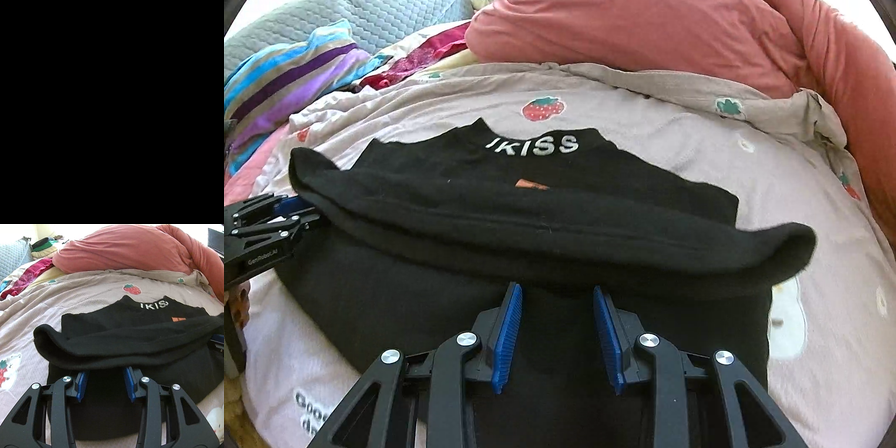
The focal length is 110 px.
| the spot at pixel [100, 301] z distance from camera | 0.267 meters |
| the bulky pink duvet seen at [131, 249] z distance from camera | 0.317 meters |
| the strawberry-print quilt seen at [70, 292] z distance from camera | 0.296 meters |
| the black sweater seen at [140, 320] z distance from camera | 0.215 meters |
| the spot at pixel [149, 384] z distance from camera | 0.066 meters |
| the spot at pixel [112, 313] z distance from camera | 0.224 meters |
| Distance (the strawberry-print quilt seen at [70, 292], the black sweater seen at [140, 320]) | 0.228 meters |
